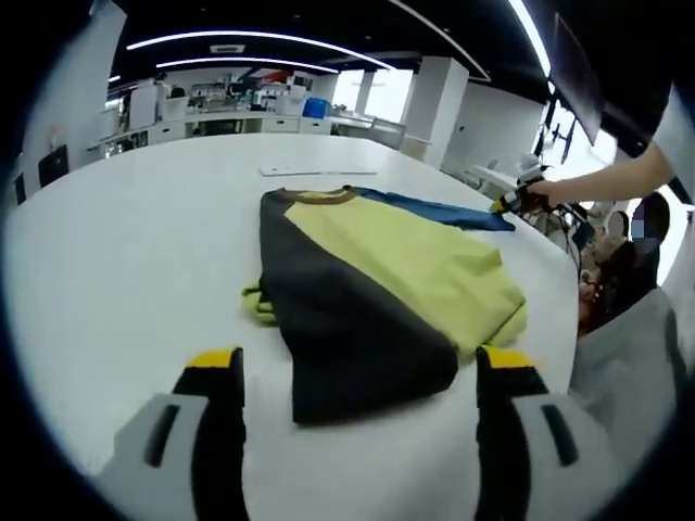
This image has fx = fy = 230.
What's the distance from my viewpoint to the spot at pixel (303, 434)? 102 mm
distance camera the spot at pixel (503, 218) 547 mm
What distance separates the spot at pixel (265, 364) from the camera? 134 mm
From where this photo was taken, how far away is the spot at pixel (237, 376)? 82 mm
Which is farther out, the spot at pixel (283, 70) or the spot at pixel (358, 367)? the spot at pixel (283, 70)
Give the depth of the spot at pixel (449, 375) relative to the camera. 131 mm
